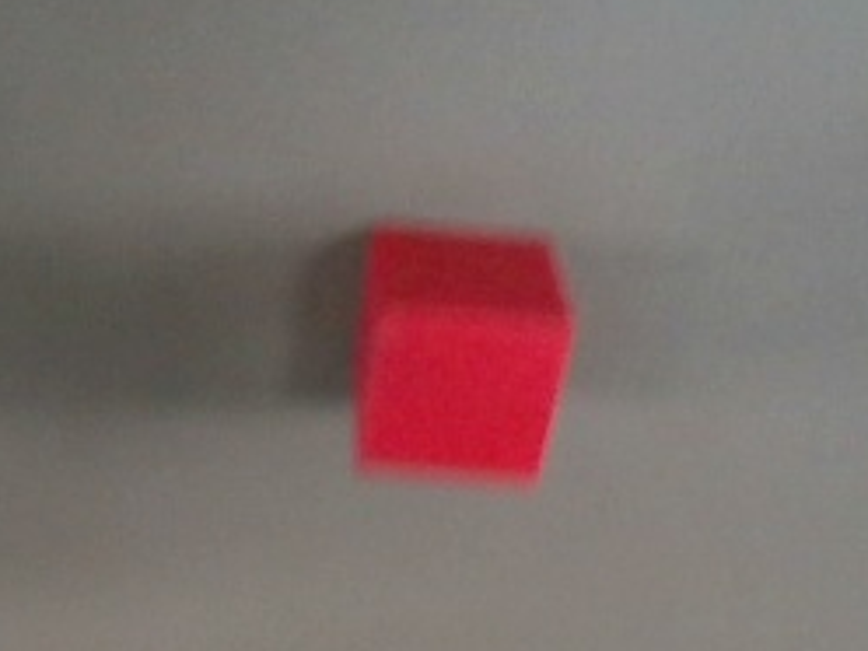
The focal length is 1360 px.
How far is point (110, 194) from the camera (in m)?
0.254
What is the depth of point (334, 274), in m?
0.262
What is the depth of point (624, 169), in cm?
24.6
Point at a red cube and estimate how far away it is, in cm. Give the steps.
Position in the image: (467, 313)
Opposite edges: (455, 474), (473, 233)
Span in pixels = sqrt((473 - 455)^2 + (474 - 233)^2) = 242 px
Physical span ≈ 4.5 cm
Depth = focal length * physical span / span in pixels = 1360 * 4.5 / 242 = 25.3 cm
